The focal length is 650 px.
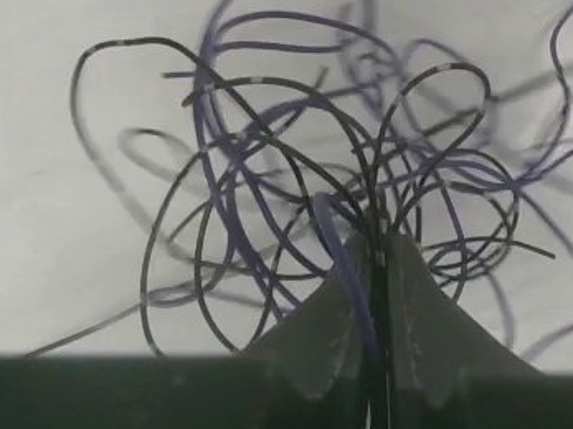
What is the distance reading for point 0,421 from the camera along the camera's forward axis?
3.5 centimetres

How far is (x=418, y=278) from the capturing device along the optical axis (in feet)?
0.368

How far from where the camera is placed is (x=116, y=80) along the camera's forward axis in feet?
0.962

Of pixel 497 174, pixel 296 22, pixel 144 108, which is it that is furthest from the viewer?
pixel 144 108

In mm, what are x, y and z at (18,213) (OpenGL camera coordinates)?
(-120, 1, -314)

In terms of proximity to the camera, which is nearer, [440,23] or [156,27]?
[440,23]

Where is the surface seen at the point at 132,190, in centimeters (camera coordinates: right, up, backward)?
(-6.6, 1.2, -29.6)

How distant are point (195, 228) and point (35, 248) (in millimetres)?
78

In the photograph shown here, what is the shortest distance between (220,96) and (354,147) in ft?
0.210

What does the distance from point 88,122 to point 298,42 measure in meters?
0.102

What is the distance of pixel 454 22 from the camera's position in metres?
0.249

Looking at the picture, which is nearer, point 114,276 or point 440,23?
point 440,23

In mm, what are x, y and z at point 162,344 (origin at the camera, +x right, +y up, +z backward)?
(-54, -57, -301)

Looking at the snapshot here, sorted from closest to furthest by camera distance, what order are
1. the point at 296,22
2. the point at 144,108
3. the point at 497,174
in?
the point at 497,174, the point at 296,22, the point at 144,108

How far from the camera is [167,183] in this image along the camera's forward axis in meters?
0.291

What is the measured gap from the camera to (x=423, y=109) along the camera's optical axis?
0.253 metres

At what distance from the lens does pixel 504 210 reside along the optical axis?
245 mm

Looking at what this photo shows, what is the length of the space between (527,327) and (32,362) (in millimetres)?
241

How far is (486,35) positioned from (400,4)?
37mm

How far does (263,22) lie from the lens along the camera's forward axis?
10.67 inches

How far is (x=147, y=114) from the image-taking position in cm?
29.1

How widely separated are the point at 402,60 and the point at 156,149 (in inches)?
4.49

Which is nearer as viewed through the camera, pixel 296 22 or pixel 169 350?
pixel 296 22
